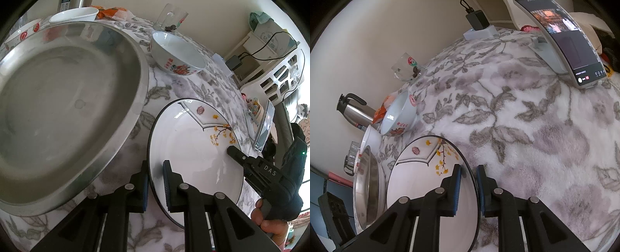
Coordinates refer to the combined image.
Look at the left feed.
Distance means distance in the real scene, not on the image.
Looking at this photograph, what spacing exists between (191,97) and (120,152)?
156 millimetres

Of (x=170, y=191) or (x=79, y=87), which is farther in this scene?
(x=79, y=87)

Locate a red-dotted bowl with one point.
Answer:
[23,32]

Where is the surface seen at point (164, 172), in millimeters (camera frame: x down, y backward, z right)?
(35, -102, 9)

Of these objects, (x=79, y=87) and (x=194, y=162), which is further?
(x=194, y=162)

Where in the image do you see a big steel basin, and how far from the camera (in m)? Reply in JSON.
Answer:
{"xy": [64, 101], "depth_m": 0.089}

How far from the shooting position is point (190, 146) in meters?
0.159

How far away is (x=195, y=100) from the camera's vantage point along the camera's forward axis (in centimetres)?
17.1

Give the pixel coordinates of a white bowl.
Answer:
(74, 14)

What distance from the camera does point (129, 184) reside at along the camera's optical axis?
0.251ft

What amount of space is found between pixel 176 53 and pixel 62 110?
233mm

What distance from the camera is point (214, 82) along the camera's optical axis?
280 millimetres

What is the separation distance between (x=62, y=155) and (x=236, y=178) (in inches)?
9.04

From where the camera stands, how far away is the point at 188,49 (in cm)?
20.3

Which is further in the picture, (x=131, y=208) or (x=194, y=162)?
(x=194, y=162)

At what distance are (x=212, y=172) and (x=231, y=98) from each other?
26.6 cm

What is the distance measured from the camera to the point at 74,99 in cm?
9.4

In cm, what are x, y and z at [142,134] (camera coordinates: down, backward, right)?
(0.2, -14.0, -1.4)

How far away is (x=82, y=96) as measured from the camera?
0.323ft

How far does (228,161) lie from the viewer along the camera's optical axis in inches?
6.83
